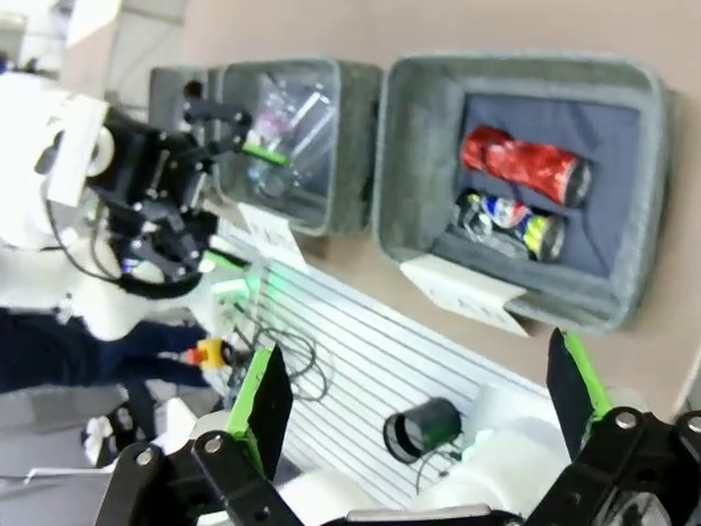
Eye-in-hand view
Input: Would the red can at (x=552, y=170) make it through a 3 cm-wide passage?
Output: No.
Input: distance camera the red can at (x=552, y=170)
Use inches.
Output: About 17.0 in.
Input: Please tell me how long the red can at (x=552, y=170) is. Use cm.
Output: About 13.5 cm.
